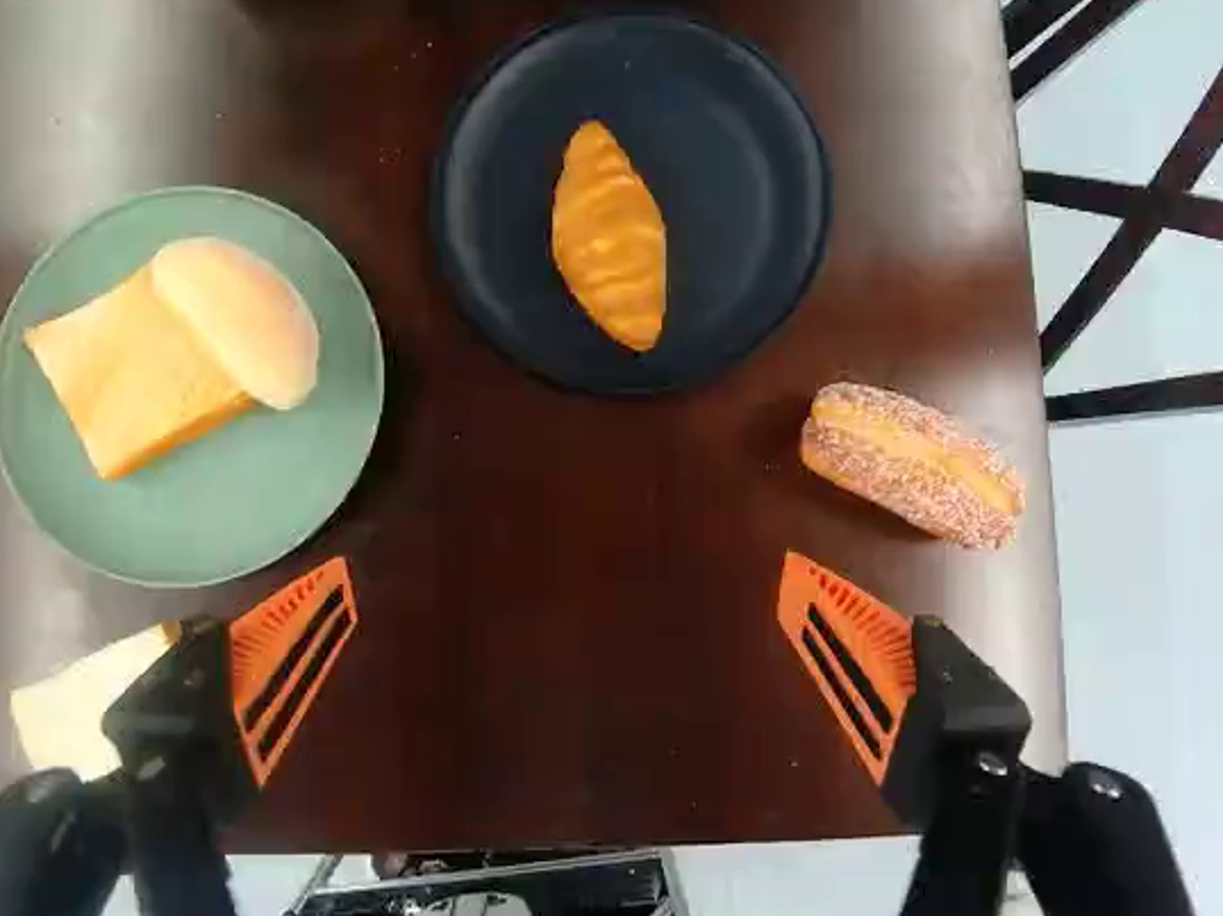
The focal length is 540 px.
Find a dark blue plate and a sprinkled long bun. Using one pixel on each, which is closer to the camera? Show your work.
Dark blue plate: at (742, 260), depth ≈ 36.2 cm
Sprinkled long bun: at (912, 464), depth ≈ 30.0 cm
Comparison: 30.0 < 36.2
Closer: sprinkled long bun
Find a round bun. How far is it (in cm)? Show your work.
Location: (242, 317)
Edges: (206, 349), (285, 277)
Span in the image = sqrt((285 - 206)^2 + (349 - 277)^2) = 107 px
True span ≈ 6.1 cm
Distance = focal length * true span / span in the image = 540 * 6.1 / 107 = 30.8 cm
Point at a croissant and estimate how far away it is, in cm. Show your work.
Location: (610, 235)
Edges: (608, 130), (608, 335)
Span in the image = 335 - 130 = 205 px
True span ≈ 12.8 cm
Distance = focal length * true span / span in the image = 540 * 12.8 / 205 = 33.7 cm
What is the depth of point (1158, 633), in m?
1.086
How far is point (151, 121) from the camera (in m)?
0.372
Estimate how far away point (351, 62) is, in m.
0.374
